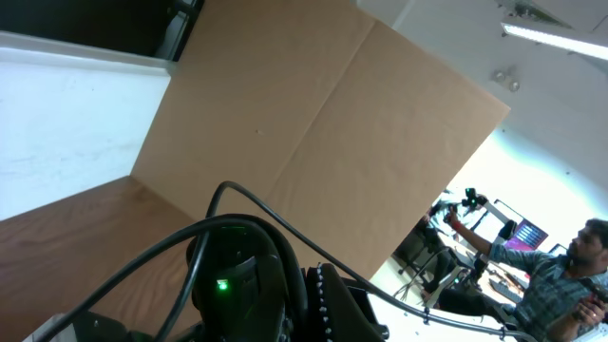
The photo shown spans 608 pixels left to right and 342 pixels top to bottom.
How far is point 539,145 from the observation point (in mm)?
3421

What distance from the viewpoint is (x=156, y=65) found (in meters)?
0.812

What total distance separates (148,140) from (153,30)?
0.318 m

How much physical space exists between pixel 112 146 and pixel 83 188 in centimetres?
13.5

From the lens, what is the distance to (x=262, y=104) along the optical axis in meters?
0.852

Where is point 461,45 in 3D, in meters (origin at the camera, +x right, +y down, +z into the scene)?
(1.672, -1.363, 3.304)

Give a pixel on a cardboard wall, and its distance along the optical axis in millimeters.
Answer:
(313,142), 860 millimeters

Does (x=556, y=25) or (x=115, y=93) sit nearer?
(x=115, y=93)

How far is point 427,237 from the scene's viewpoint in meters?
3.152

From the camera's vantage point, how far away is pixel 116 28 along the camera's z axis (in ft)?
2.496

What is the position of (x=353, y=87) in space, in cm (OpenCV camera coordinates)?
(12.4, -21.8, 80.6)

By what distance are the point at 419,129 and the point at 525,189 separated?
3.568m

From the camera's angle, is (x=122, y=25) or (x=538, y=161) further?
(x=538, y=161)

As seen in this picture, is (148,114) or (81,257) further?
(148,114)

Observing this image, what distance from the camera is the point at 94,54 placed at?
630 mm

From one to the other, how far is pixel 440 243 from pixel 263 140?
7.916ft

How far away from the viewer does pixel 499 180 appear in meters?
3.592

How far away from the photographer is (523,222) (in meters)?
2.419
